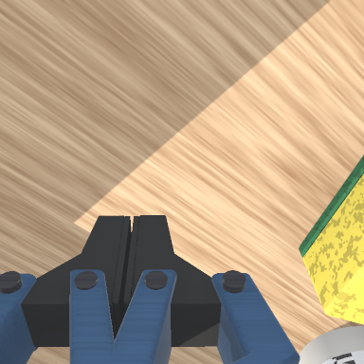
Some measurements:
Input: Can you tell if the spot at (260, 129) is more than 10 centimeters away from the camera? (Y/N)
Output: Y
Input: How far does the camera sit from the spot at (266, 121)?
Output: The depth is 16.0 centimeters.
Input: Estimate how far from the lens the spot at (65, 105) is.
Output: I'd estimate 15.3 centimeters.
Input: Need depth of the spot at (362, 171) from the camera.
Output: Around 16.7 centimeters.
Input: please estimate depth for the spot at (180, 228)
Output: It's roughly 18.7 centimeters from the lens.
